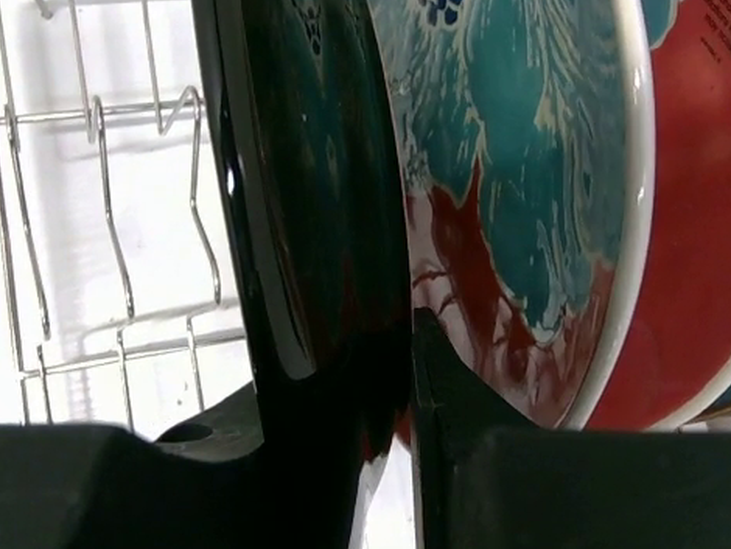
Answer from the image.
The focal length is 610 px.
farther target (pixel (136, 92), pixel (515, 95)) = pixel (136, 92)
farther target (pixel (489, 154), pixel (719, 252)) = pixel (489, 154)
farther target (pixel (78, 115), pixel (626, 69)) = pixel (78, 115)
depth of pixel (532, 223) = 14.1cm
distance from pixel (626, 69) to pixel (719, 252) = 5.6cm
